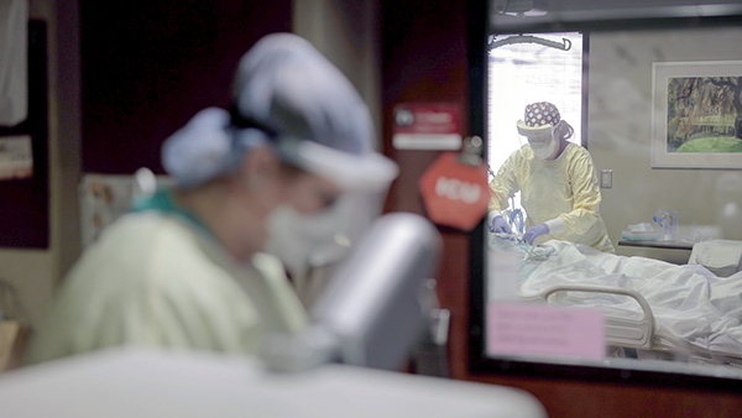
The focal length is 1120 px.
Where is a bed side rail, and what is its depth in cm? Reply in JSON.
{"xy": [612, 322], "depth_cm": 445.1}
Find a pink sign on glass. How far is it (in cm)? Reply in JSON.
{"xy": [544, 330], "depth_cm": 265.3}
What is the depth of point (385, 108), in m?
2.704
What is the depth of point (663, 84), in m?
4.825
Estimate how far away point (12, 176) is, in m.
2.881
